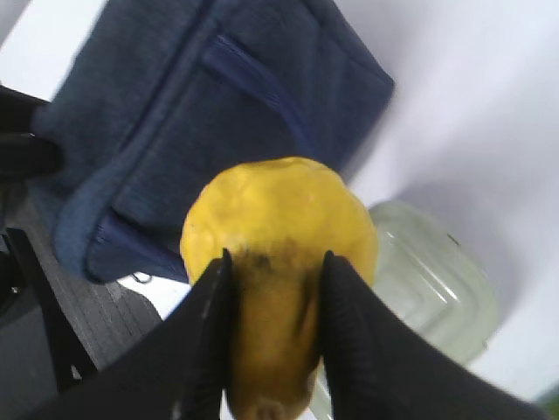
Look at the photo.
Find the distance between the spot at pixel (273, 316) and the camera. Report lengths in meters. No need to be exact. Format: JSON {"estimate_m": 0.10}
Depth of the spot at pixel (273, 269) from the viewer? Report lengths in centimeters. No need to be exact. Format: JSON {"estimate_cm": 11}
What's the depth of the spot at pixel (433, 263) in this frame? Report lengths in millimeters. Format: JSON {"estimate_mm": 274}
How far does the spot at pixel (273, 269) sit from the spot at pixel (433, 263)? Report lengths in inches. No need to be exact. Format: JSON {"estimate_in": 8}
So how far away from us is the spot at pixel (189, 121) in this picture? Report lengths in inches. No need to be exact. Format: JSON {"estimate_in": 8}
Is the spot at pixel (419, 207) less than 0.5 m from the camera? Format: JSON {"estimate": true}
